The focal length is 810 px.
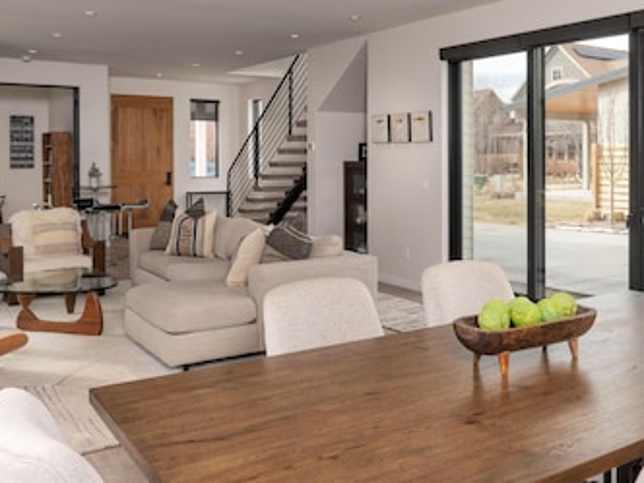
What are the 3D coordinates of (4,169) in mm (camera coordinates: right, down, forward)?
(-5135, -1145, 13825)

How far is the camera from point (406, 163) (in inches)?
315

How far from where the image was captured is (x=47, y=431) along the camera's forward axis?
1376 millimetres

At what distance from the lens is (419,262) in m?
7.85

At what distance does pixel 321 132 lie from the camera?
962 cm

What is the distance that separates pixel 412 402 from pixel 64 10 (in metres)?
6.57

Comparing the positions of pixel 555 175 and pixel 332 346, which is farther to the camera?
pixel 555 175

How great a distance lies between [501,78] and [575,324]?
5.17 meters

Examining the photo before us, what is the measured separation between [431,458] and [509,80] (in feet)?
19.4

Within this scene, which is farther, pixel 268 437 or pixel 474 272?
pixel 474 272

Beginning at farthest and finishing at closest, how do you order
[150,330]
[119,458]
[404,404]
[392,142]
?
[392,142] → [150,330] → [119,458] → [404,404]

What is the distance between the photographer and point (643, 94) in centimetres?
556

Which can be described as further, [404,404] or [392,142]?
[392,142]

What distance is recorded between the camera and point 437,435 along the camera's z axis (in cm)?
153

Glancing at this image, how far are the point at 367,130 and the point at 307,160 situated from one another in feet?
4.13

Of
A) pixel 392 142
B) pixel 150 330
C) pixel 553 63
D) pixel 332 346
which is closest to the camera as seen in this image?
pixel 332 346

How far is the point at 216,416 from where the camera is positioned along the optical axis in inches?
67.7

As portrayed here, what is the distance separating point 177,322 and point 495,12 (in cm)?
384

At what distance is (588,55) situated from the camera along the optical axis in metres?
6.06

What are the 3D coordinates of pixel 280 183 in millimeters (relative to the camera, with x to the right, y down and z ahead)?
(-538, -765, 10939)

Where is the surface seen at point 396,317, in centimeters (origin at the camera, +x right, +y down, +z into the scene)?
(61, 62, 653)

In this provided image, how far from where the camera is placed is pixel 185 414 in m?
1.74

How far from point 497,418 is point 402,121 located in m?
6.53
